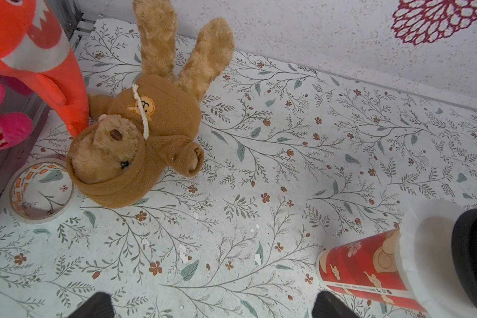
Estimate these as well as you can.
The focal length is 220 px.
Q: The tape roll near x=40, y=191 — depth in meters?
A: 0.322 m.
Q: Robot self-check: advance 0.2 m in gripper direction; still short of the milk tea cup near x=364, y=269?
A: No.
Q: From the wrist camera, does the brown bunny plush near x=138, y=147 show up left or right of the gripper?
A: Left.
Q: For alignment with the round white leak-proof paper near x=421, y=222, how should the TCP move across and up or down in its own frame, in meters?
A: 0.189 m to the right, 0.037 m down.
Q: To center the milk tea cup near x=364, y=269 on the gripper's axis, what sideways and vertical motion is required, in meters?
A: 0.164 m to the right, 0.107 m down.
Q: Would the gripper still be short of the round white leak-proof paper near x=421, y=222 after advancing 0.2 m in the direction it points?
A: No.
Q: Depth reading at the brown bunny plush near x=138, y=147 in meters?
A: 0.269 m.
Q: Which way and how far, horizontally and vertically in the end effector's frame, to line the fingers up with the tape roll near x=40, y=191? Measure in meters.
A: 0.262 m to the left, 0.073 m down.
